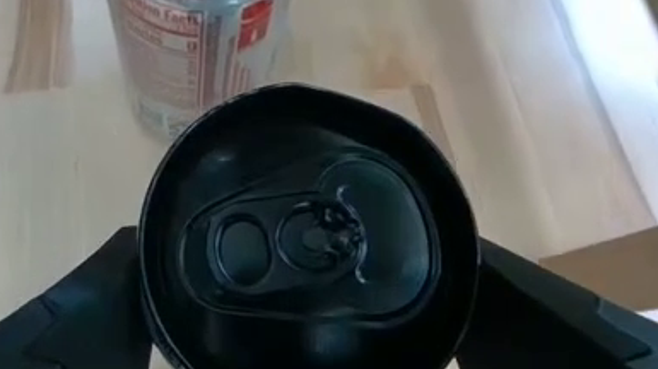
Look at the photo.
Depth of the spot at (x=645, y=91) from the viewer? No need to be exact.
~13 in
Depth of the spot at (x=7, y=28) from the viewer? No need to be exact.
~10 in
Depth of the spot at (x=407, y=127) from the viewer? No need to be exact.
~4 in
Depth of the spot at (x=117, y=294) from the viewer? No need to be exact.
~3 in
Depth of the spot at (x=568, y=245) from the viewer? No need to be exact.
~11 in
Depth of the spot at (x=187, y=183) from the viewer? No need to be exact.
~3 in
